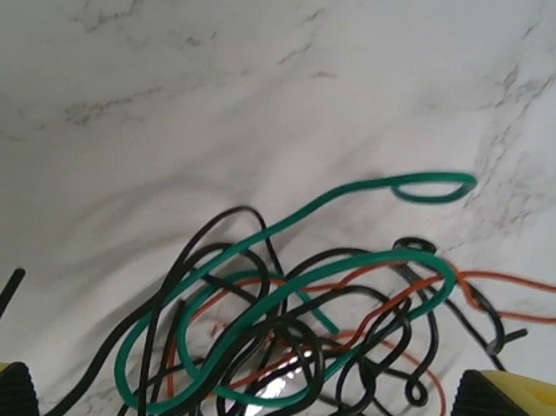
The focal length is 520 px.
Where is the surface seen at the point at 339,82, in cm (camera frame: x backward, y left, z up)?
(-19.5, -2.2, 4.6)

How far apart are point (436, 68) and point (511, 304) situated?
0.11 meters

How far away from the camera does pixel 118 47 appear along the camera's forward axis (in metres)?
0.16

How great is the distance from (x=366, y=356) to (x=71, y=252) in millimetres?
111

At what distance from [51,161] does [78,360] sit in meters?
0.06

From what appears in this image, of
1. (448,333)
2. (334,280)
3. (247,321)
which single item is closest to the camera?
(247,321)

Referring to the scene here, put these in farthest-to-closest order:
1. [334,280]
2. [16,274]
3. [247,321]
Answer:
[334,280] > [247,321] > [16,274]

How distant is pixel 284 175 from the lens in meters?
0.18

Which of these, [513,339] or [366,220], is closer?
[366,220]

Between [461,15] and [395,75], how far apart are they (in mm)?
46

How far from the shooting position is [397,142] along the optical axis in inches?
8.13

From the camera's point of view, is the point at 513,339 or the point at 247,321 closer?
the point at 247,321

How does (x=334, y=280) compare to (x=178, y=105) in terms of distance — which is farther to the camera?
(x=334, y=280)

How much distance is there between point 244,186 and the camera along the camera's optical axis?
17.4 centimetres

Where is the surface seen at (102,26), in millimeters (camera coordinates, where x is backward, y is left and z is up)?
(-155, 53, 54)

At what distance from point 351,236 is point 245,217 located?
1.70 inches

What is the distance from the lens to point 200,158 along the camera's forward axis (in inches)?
6.60

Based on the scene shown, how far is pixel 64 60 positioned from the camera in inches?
5.88

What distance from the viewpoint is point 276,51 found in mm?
183

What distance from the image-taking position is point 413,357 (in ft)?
0.67

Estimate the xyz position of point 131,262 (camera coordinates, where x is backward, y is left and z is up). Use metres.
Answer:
(-0.155, 0.044, -0.017)

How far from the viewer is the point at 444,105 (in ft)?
0.72

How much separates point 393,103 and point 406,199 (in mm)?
37
